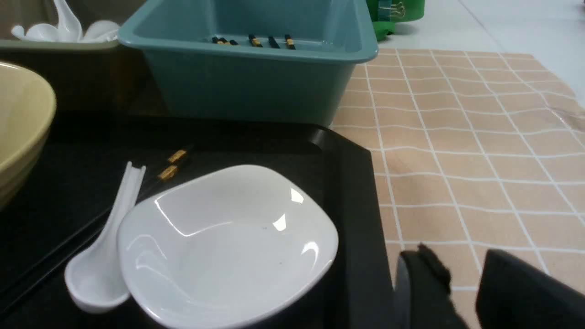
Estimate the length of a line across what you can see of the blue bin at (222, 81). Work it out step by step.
Actual size ≈ 18.1 cm
Edge pixels: (148, 63), (357, 63)
Apparent size = 357 - 148 = 209 px
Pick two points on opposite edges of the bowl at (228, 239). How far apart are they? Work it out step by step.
Actual size ≈ 12.5 cm
Edge pixels: (129, 290), (321, 209)
Apparent size = √((321 - 129)² + (290 - 209)²) = 208 px
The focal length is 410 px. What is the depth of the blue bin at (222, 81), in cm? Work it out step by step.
Distance = focal length · actual size / apparent size = 410 · 18.1 / 209 = 35.5 cm
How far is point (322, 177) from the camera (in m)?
0.35
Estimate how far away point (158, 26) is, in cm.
41.6
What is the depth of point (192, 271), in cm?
26.7
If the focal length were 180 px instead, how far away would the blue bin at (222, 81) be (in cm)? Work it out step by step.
Distance = focal length · actual size / apparent size = 180 · 18.1 / 209 = 15.6 cm
